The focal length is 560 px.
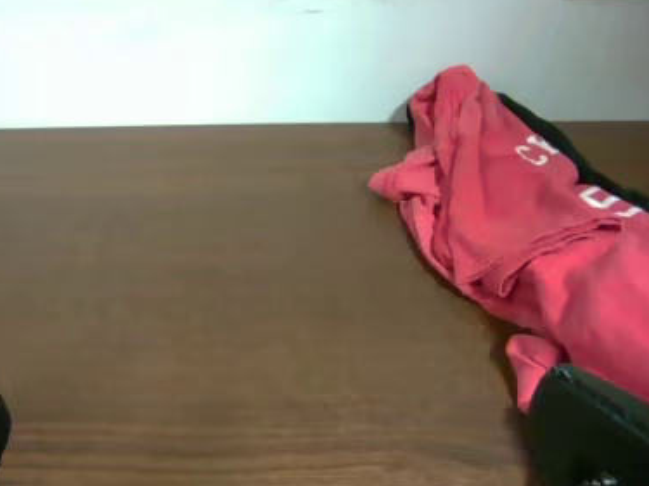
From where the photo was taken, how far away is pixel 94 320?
0.34 m

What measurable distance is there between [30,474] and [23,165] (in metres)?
0.34

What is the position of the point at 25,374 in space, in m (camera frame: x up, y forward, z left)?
(-0.075, 0.301, 0.171)

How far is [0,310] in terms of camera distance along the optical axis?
0.34m

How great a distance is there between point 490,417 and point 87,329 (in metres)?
0.24

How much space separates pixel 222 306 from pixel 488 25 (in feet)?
1.34

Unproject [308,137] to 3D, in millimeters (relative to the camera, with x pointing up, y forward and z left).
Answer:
(109, 586, 18)

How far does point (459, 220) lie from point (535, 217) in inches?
1.94

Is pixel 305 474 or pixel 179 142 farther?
pixel 179 142

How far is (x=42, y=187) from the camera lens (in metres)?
0.47

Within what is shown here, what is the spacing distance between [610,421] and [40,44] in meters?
0.59

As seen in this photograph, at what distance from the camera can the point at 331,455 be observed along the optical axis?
0.912 feet

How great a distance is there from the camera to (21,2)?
501mm

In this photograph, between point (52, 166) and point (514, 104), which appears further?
point (514, 104)

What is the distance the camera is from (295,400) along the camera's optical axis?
0.997ft

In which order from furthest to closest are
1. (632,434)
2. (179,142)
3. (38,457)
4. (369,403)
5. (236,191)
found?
1. (179,142)
2. (236,191)
3. (369,403)
4. (38,457)
5. (632,434)

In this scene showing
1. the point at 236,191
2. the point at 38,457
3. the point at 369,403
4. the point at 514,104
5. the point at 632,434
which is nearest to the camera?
the point at 632,434

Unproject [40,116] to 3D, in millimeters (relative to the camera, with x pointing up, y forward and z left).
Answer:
(133, 562, 297)

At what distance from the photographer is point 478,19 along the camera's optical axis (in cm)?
57.7

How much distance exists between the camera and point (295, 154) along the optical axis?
551 mm

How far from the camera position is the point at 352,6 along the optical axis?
1.806 ft

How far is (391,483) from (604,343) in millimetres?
125

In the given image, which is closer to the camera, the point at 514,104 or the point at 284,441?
the point at 284,441
